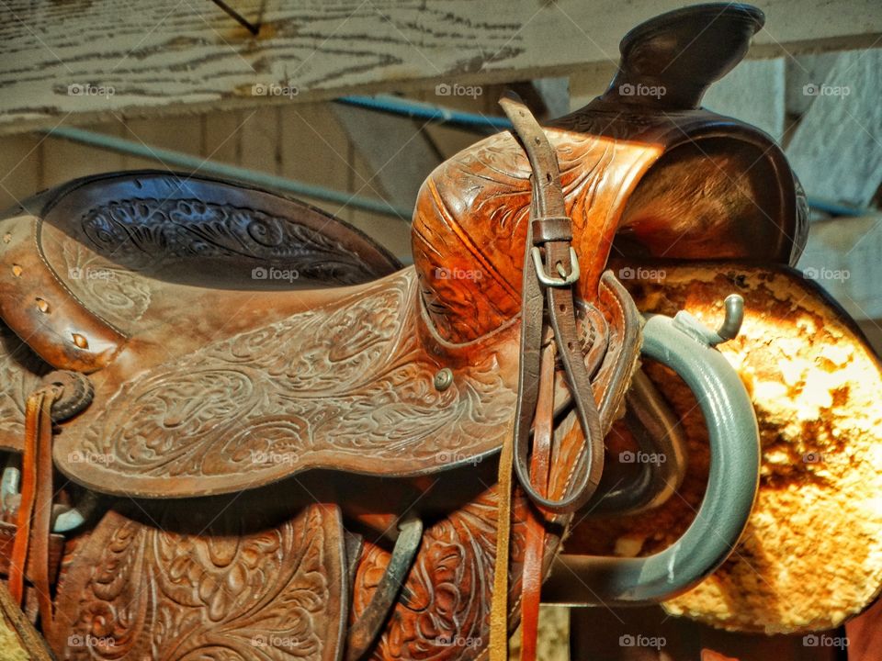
farther from lens, the leather saddle string @ (x=35, y=506) or the leather strap @ (x=559, y=318) ... The leather saddle string
dist the leather saddle string @ (x=35, y=506) to the leather strap @ (x=559, y=318) ... 19.1in
